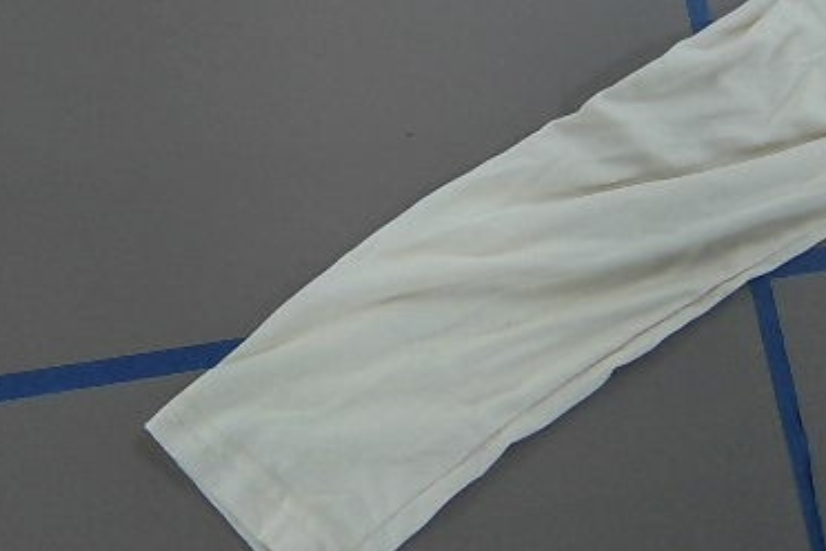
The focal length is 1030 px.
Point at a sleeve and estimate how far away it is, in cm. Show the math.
Pixel: (491, 307)
Edges: (624, 80), (764, 273)
Span in the image = sqrt((764 - 624)^2 + (273 - 80)^2) = 238 px
Real span ≈ 10.3 cm
Distance = focal length * real span / span in the image = 1030 * 10.3 / 238 = 44.6 cm
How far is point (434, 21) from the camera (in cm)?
45.6
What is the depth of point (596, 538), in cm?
41.6
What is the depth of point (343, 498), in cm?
40.4
